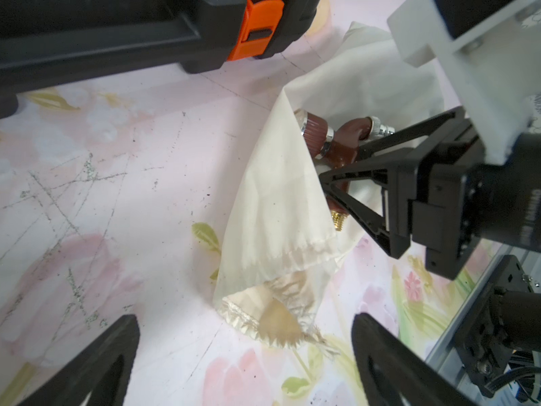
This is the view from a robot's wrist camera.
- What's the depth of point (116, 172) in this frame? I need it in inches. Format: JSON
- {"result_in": 6.1}
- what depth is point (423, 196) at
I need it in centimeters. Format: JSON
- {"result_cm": 13.3}
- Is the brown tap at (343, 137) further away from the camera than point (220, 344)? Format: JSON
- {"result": true}
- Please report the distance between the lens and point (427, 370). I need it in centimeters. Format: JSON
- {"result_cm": 7.1}
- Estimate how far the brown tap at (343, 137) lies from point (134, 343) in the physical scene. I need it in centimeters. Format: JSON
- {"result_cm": 20.4}
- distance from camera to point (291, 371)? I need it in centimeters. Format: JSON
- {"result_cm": 19.3}
